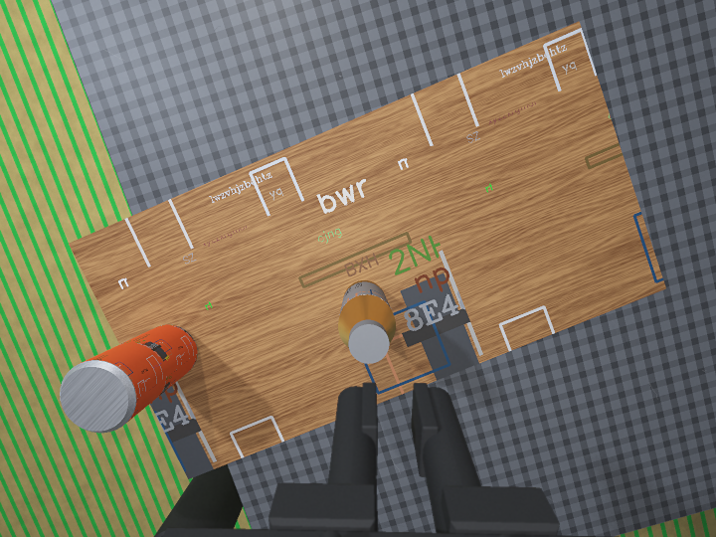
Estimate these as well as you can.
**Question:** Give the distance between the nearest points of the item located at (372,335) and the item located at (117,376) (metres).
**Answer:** 0.183 m

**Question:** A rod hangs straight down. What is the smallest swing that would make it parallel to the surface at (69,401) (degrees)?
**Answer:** 90°

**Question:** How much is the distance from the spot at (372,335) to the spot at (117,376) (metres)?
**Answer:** 0.223 m

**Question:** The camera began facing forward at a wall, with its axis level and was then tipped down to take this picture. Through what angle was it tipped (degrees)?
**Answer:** 84°

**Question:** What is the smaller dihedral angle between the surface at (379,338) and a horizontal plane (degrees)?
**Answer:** 0°

